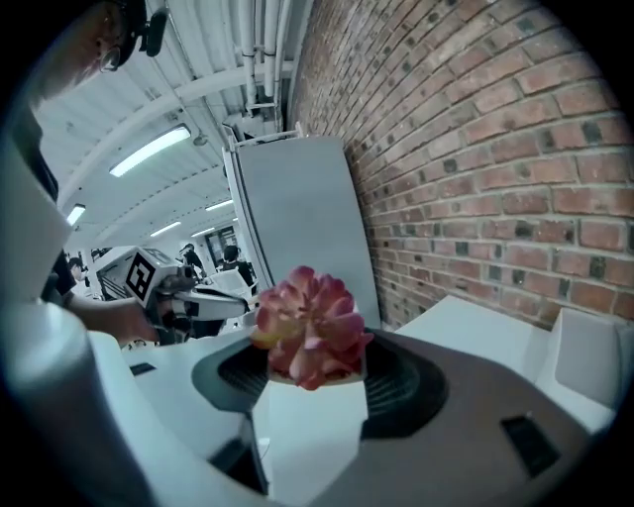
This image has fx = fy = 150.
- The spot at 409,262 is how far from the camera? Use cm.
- Maybe 57.5 cm.
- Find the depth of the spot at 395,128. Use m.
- 0.399 m.
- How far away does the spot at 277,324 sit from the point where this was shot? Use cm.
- The spot at 277,324 sits about 7.1 cm away.
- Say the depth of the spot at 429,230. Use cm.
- It's roughly 43.8 cm from the lens.
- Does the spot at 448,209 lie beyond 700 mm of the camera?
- No.
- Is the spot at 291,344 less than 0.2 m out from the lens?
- Yes.
